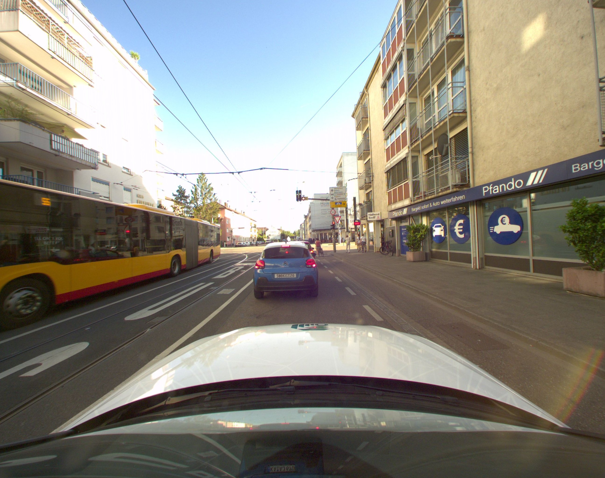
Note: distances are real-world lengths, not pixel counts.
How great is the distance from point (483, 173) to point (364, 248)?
39.8ft

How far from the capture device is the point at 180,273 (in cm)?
1079

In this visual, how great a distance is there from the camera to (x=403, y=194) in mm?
12552

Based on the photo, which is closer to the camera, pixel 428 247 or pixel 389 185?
pixel 428 247

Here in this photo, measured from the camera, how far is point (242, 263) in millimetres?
14889

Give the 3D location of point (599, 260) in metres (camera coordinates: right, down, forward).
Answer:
(5.95, 0.46, 4.61)

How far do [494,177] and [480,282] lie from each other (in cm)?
365

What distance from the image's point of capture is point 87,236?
8514 mm

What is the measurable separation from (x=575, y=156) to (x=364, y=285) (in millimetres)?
5904

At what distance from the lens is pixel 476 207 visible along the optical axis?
8.10m

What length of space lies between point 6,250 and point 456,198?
474 inches

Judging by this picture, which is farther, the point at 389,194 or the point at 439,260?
the point at 389,194

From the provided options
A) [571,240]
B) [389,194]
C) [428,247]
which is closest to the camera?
[571,240]

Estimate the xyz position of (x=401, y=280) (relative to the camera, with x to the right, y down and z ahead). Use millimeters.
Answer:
(2967, 1333, 7111)

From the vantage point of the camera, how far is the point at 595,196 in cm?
500

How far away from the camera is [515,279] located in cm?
611

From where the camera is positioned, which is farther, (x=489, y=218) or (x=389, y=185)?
(x=389, y=185)

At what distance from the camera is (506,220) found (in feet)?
23.6

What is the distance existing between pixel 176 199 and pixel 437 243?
6167cm

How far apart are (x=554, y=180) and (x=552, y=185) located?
4.69ft

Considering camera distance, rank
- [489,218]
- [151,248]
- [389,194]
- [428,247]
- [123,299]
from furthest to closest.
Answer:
[389,194] → [428,247] → [151,248] → [489,218] → [123,299]

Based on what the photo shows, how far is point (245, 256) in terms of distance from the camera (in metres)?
21.5

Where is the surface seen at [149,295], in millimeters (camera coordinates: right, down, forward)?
(-4602, 1669, 6607)
